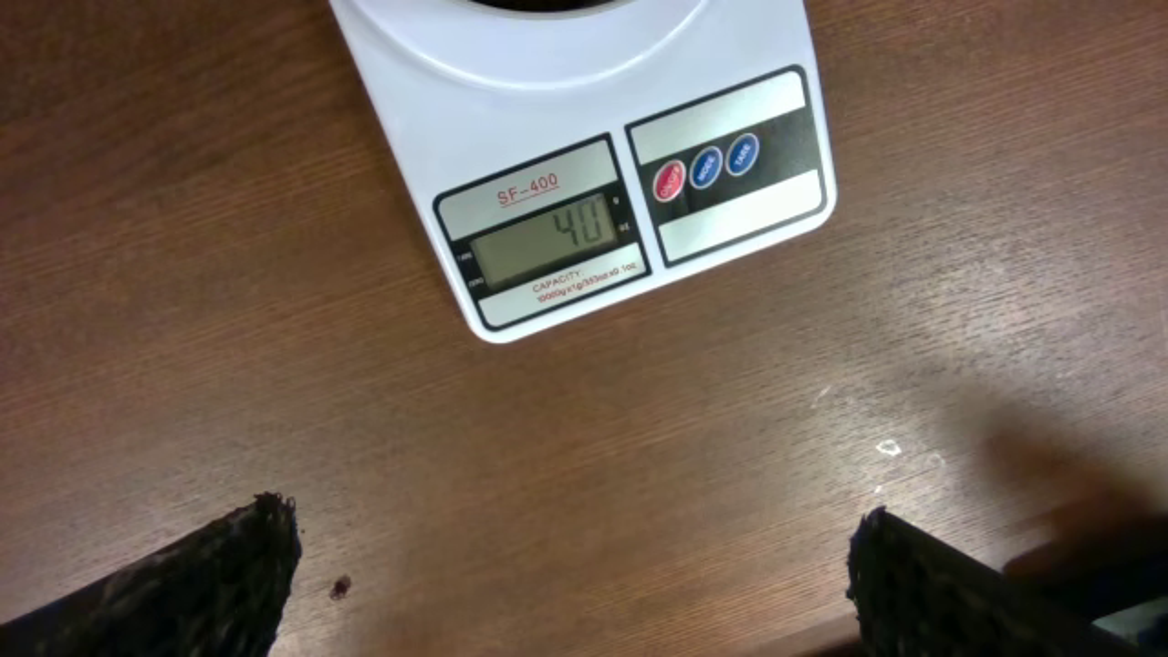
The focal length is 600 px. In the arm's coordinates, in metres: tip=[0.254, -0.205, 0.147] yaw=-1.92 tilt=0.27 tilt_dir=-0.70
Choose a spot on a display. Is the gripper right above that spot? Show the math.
Display: at (570, 230)
Going straight down, the gripper lands at: (549, 333)
Error right in the image ≈ 0.007 m
Error up in the image ≈ 0.044 m
Image right, in the arm's axes = (cos(yaw), sin(yaw)) = (cos(-1.92), sin(-1.92)) = (-0.342, -0.940)
Image up, in the arm's axes = (-sin(yaw), cos(yaw)) = (0.940, -0.342)
Move = error right × image right + error up × image up = 0.007 × (-0.342, -0.940) + 0.044 × (0.940, -0.342) = (0.039, -0.022) m
New position = tip + move = (0.254, -0.205) + (0.039, -0.022) = (0.293, -0.227) m
Length of the move = √(0.039² + (-0.022)²) = 0.045 m
Lined up (within 0.02 m)? 0.045 ≥ 0.02, so no
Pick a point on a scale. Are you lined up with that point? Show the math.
Scale: at (606, 126)
Going straight down, the gripper lands at: (549, 333)
Error right in the image ≈ 0.020 m
Error up in the image ≈ 0.081 m
Image right, in the arm's axes = (cos(yaw), sin(yaw)) = (cos(-1.92), sin(-1.92)) = (-0.342, -0.940)
Image up, in the arm's axes = (-sin(yaw), cos(yaw)) = (0.940, -0.342)
Move = error right × image right + error up × image up = 0.020 × (-0.342, -0.940) + 0.081 × (0.940, -0.342) = (0.069, -0.047) m
New position = tip + move = (0.254, -0.205) + (0.069, -0.047) = (0.323, -0.252) m
Length of the move = √(0.069² + (-0.047)²) = 0.083 m
Lined up (within 0.02 m)? 0.083 ≥ 0.02, so no
